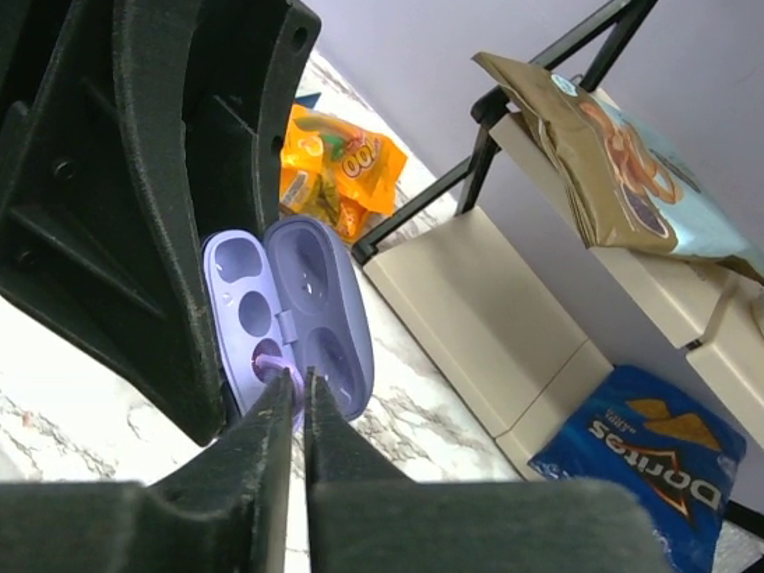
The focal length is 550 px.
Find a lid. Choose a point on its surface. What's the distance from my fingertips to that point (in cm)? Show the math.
Where the fingertips would meet: at (298, 390), depth ≈ 14.9 cm
Lid: at (287, 301), depth ≈ 16.5 cm
Forward = object depth − fingertip depth = 16.5 − 14.9 = 1.6 cm
Right of the fingertips ≈ -0.4 cm
Down from the fingertips ≈ -2.4 cm
Straight-line distance = √(forward² + right² + down²) = √(1.6² + (-0.4)² + (-2.4)²) = 2.9 cm
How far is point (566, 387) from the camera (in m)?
0.64
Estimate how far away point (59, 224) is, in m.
0.14
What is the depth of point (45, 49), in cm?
12.8
